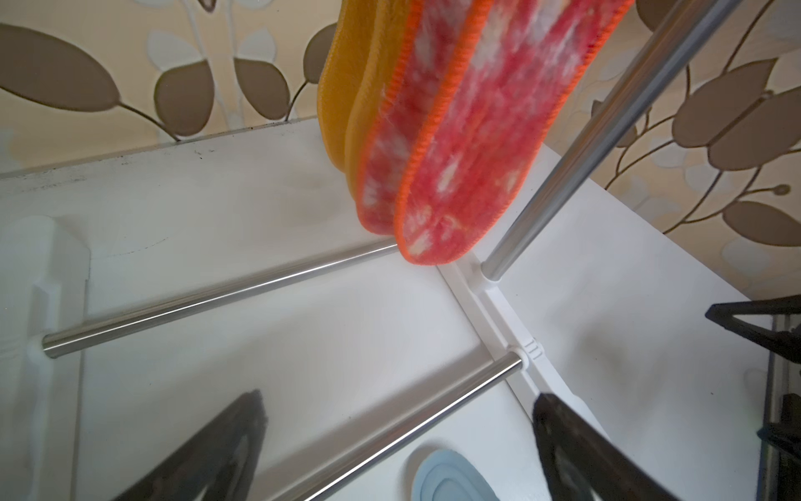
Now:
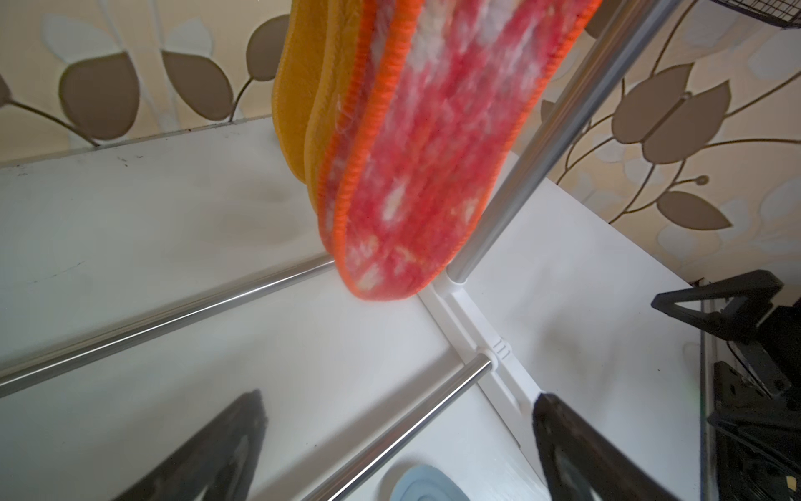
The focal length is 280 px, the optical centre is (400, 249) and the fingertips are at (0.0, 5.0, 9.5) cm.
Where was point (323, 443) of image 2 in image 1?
[355, 416]
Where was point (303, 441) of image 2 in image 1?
[336, 412]
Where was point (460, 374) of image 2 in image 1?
[488, 370]
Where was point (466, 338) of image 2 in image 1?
[497, 335]
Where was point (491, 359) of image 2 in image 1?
[521, 358]
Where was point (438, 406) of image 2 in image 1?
[462, 399]
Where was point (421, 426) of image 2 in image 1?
[442, 416]
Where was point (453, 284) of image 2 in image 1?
[487, 282]
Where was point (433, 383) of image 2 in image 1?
[461, 376]
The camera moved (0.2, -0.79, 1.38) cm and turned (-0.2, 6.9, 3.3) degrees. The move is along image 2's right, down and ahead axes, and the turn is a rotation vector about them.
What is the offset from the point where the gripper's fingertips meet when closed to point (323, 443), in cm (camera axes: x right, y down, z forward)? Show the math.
Match in image 1: (355, 416)
Lens distortion: small
Corrected for the turn = (355, 416) rotated by (0.2, -6.9, -3.3) degrees = (330, 422)
Shift in y = 422 - 443 = -21 px
Pixels from centre = 422 - 249 = 173 px
Depth = (focal length · move down - pixels from centre · move ahead) / shift = (280 · (-0.79) - 173 · 1.38) / (-21) = (-221.2 - 238.74) / (-21) = -459.94 / (-21) = 21.9 cm
Right of the camera ≈ -6.1 cm
Down from the camera ≈ 14.2 cm
Offset = (right, down, depth) - fingertips = (-6.1, 14.2, 21.9) - (0.0, 5.0, 9.5) = (-6.1, 9.2, 12.4) cm
Would closing now pinch that exact spot? no
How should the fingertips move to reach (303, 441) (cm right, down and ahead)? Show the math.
Match in image 1: (336, 412)
Lens distortion: small
Corrected for the turn = (336, 412) rotated by (0.2, -6.9, -3.3) degrees = (309, 421)
Shift in y = 421 - 441 = -20 px
Pixels from centre = 421 - 249 = 172 px
Depth = (focal length · move down - pixels from centre · move ahead) / shift = (280 · (-0.79) - 172 · 1.38) / (-20) = (-221.2 - 237.36) / (-20) = -458.56 / (-20) = 22.9 cm
Right of the camera ≈ -8.0 cm
Down from the camera ≈ 14.7 cm
Offset = (right, down, depth) - fingertips = (-8.0, 14.7, 22.9) - (0.0, 5.0, 9.5) = (-8.0, 9.7, 13.4) cm
Would closing now pinch that exact spot? no
